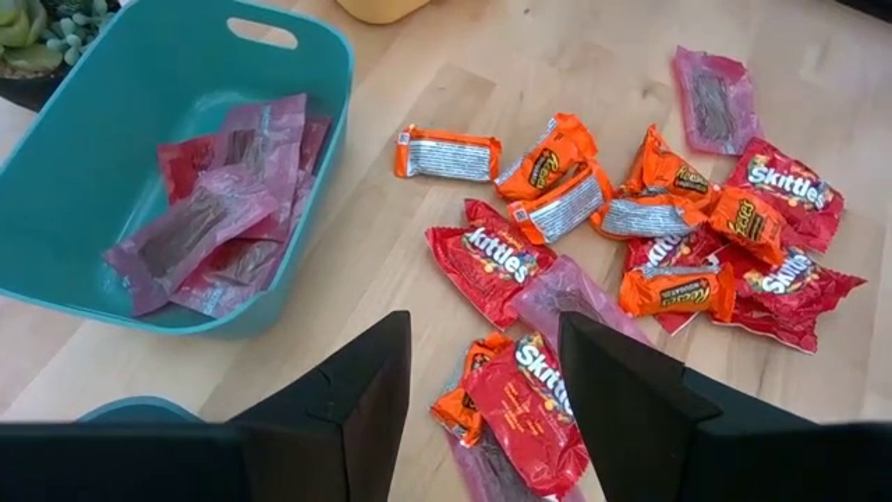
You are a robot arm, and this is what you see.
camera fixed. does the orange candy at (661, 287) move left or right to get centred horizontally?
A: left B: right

A

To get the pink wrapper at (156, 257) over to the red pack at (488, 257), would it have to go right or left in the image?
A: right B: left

A

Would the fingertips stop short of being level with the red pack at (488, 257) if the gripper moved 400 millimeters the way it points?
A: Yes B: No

B

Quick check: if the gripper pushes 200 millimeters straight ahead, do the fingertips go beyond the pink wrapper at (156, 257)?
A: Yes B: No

A

